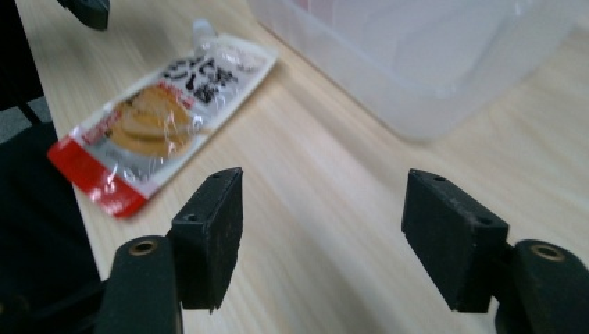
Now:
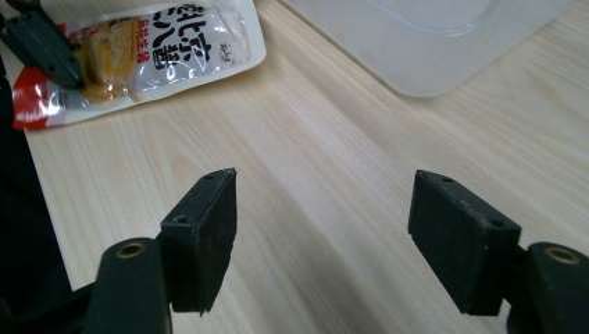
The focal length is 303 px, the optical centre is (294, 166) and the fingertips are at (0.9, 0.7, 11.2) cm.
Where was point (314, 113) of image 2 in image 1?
[323, 152]
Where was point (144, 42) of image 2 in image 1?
[178, 92]
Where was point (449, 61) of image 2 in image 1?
[440, 113]
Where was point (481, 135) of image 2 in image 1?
[472, 174]
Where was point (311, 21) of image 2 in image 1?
[320, 68]
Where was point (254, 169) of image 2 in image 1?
[269, 199]
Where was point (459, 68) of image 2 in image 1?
[450, 117]
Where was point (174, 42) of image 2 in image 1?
[203, 80]
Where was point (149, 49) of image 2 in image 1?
[188, 94]
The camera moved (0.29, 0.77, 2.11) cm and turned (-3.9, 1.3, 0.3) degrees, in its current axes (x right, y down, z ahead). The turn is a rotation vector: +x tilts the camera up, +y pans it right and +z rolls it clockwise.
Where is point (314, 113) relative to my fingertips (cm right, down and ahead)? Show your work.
Match in image 1: (323, 152)
Lens distortion: small
Corrected for the turn = (323, 152) rotated by (3.9, -1.3, -0.3) degrees = (316, 131)
Parallax in y = 131 - 113 = 18 px
Pixels from centre = 131 - 166 = -35 px
Depth = (focal length * move down - pixels from centre * move ahead) / parallax = (303 * 0.77 - (-35) * 2.11) / 18 = (233.31 - (-73.85)) / 18 = 307.16 / 18 = 17.1 cm
Right of the camera = (x - centre x) * depth / focal length = (314 - 294) * 17.1 / 303 = 1.1 cm
Down from the camera = (y - centre y) * depth / focal length = (113 - 166) * 17.1 / 303 = -3.0 cm
Offset = (right, down, depth) - fingertips = (1.1, -3.0, 17.1) - (0.9, 0.7, 11.2) = (0.2, -3.7, 5.9) cm
Between the fingers? no
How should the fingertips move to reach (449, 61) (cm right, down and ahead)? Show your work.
Match in image 1: (440, 113)
Lens distortion: small
Corrected for the turn = (440, 113) rotated by (3.9, -1.3, -0.3) degrees = (433, 91)
Parallax in y = 91 - 61 = 30 px
Pixels from centre = 91 - 166 = -75 px
Depth = (focal length * move down - pixels from centre * move ahead) / parallax = (303 * 0.77 - (-75) * 2.11) / 30 = (233.31 - (-158.25)) / 30 = 391.56 / 30 = 13.1 cm
Right of the camera = (x - centre x) * depth / focal length = (449 - 294) * 13.1 / 303 = 6.7 cm
Down from the camera = (y - centre y) * depth / focal length = (61 - 166) * 13.1 / 303 = -4.5 cm
Offset = (right, down, depth) - fingertips = (6.7, -4.5, 13.1) - (0.9, 0.7, 11.2) = (5.8, -5.2, 1.9) cm
Between the fingers? no
